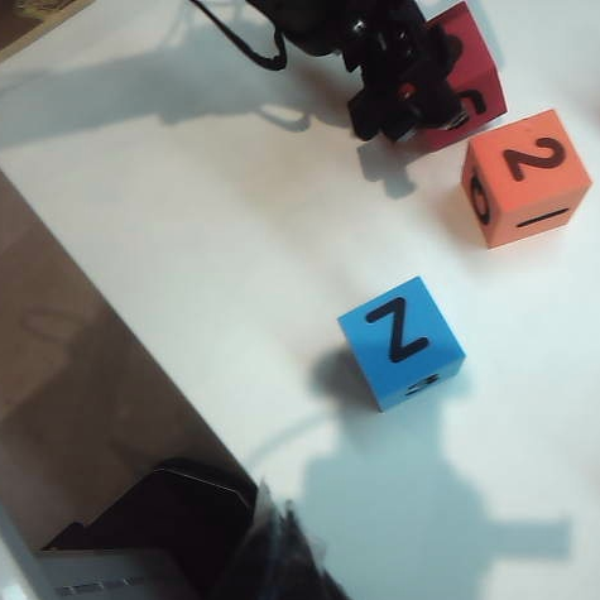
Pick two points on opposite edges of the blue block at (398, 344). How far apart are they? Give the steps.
True size ≈ 4.9 cm
Opposite edges: (360, 364), (444, 321)
Size in pixels = √((444 − 360)² + (364 − 321)²) = 94 px
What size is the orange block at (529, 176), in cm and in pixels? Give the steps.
True size ≈ 6.5 cm
Opposite edges: (469, 197), (580, 159)
Size in pixels = √((580 − 469)² + (197 − 159)²) = 117 px
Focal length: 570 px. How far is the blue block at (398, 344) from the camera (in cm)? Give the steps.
Depth = focal length × true size ÷ size in pixels = 570 × 4.9 ÷ 94 = 29.7 cm
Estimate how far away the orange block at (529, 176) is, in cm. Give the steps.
Depth = focal length × true size ÷ size in pixels = 570 × 6.5 ÷ 117 = 31.7 cm
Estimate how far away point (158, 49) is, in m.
0.434
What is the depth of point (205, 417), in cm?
34.7
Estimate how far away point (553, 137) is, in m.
0.318
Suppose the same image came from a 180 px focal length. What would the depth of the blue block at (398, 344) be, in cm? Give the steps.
Depth = focal length × true size ÷ size in pixels = 180 × 4.9 ÷ 94 = 9.4 cm
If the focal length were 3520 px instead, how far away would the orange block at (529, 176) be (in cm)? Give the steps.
Depth = focal length × true size ÷ size in pixels = 3520 × 6.5 ÷ 117 = 195.6 cm
